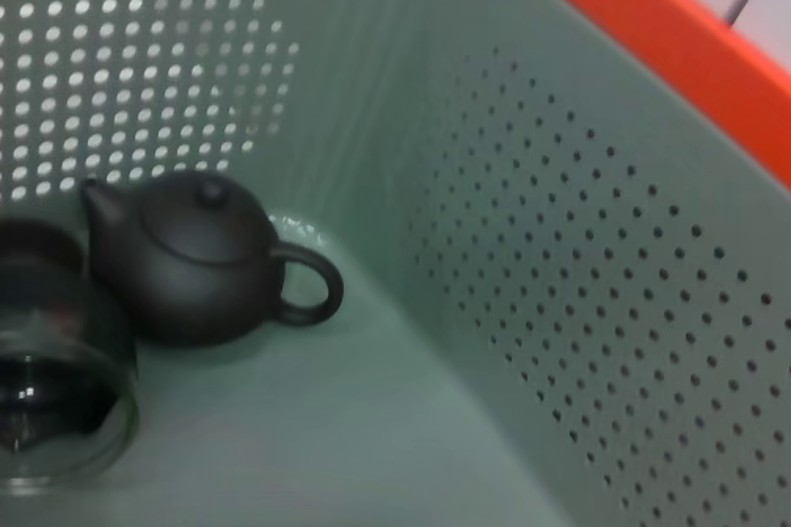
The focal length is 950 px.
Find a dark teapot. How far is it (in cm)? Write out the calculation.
Location: (189, 253)
Edges: (91, 267), (307, 248)
Apparent span = √((307 - 91)² + (267 - 248)²) = 217 px
Real span ≈ 8.9 cm
Depth = focal length · real span / apparent span = 950 · 8.9 / 217 = 39.0 cm
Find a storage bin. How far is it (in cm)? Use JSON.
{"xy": [551, 407], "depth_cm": 37.8}
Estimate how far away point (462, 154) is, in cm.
38.7
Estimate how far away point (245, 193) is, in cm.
39.8
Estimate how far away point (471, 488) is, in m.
0.383
